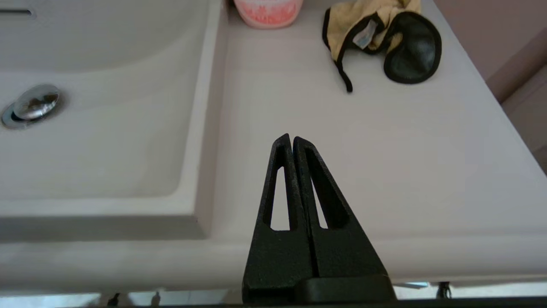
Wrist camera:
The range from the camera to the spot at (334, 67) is 39.8 cm.
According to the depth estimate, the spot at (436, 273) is 25.8 cm from the camera.
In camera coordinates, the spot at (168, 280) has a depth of 25.0 cm.
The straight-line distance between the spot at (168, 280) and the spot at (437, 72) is 43.3 cm.
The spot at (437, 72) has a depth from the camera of 39.6 cm.
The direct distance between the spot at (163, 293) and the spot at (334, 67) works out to 35.0 cm.
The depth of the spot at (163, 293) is 25.8 cm.
